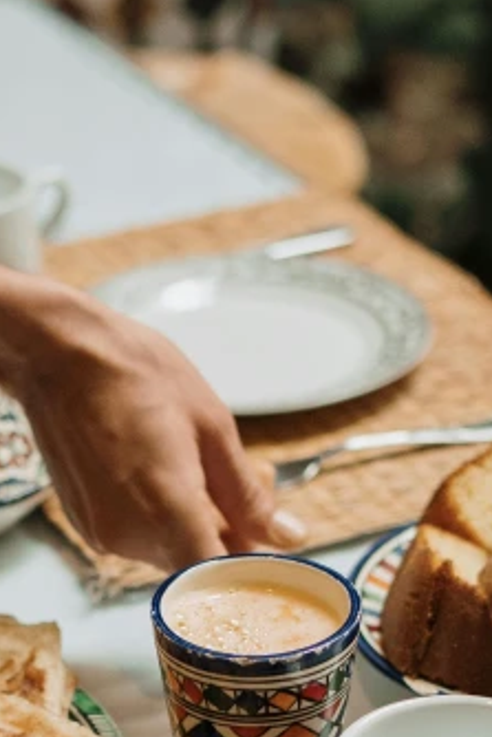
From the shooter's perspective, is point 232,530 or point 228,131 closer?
point 232,530

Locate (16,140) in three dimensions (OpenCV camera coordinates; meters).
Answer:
(-0.27, -0.27, 2.13)

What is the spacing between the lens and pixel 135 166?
2065 mm

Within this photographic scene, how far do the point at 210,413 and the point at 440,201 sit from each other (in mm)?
2994

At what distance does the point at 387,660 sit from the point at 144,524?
7.3 inches

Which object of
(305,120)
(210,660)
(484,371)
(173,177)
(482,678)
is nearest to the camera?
(210,660)

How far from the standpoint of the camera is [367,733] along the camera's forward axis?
3.06 feet

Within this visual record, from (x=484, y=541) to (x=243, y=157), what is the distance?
0.97 m

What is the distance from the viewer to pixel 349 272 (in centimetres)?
170

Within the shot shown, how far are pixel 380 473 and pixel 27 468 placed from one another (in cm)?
29

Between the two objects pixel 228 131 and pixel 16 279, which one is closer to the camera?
pixel 16 279

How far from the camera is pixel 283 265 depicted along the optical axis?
1713mm

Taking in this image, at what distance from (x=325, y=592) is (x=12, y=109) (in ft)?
4.40

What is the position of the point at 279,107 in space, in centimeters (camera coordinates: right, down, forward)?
(5, -40, 283)

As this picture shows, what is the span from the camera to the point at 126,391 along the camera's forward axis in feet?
3.87

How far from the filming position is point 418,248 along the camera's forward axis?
1834mm

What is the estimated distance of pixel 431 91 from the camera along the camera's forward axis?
470 cm

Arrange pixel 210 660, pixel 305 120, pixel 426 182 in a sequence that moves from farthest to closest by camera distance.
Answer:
pixel 426 182 > pixel 305 120 > pixel 210 660

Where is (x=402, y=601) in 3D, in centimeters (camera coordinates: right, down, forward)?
(10, 15, 112)

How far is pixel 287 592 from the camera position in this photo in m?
1.02

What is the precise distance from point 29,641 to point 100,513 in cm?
12

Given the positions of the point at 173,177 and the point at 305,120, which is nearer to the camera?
the point at 173,177

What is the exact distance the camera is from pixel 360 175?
2.62 metres
